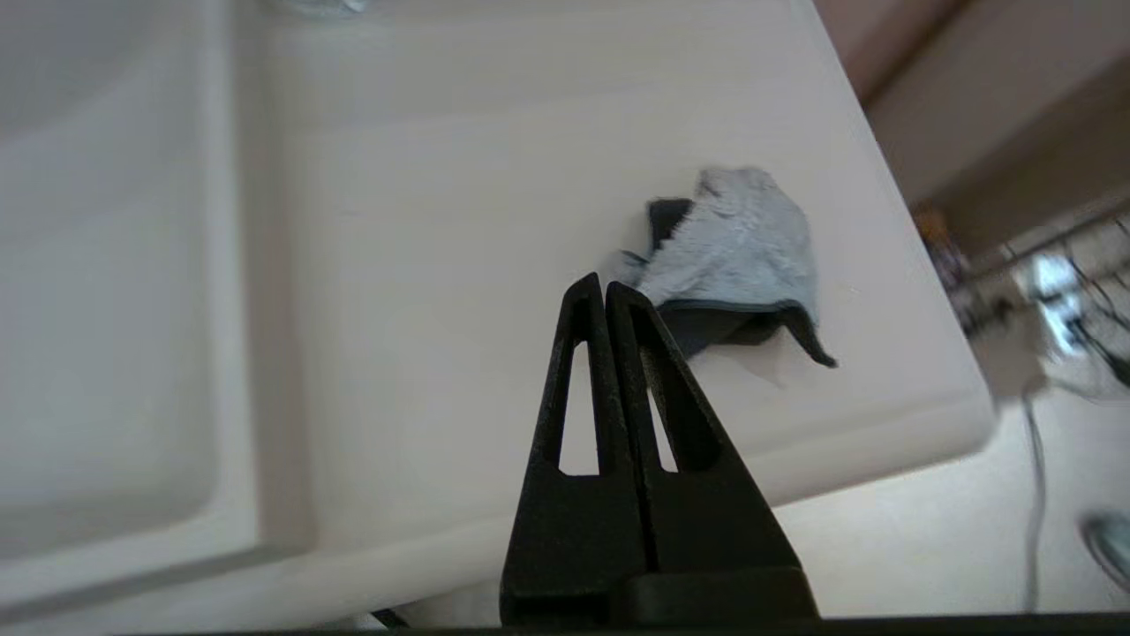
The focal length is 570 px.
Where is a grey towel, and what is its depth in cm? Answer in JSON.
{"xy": [727, 272], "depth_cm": 27.3}
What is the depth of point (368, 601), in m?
0.266
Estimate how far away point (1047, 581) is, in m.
1.013
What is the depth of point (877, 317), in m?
0.334
